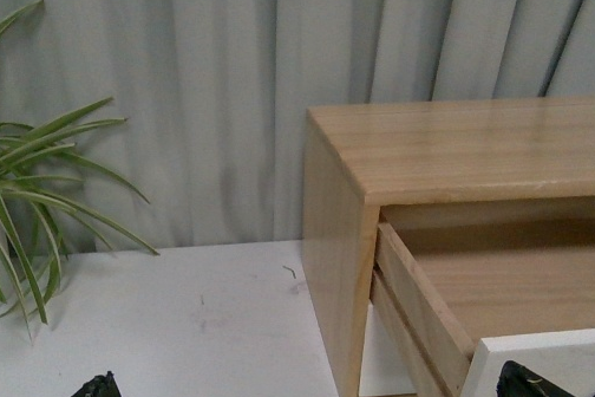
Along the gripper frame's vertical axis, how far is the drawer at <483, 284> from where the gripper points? down: 128 mm
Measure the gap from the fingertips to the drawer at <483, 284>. around 323 mm
